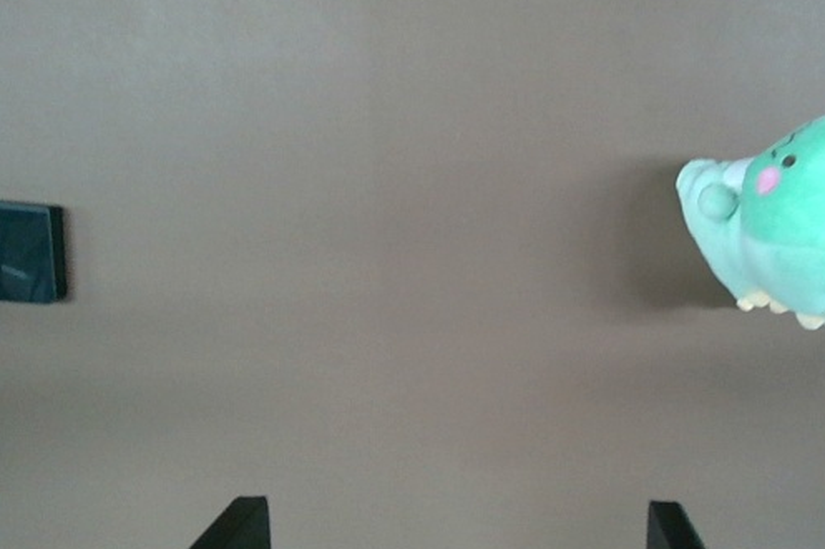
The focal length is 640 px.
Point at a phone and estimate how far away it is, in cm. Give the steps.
Pixel: (14, 252)
Edges: (19, 203), (19, 302)
Size in pixels = 302 - 203 = 99 px
Physical size ≈ 8.4 cm
Depth = focal length * physical size / size in pixels = 640 * 8.4 / 99 = 54.3 cm
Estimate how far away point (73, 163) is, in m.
0.523
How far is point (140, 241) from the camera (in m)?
0.540
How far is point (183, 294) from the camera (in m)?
0.551
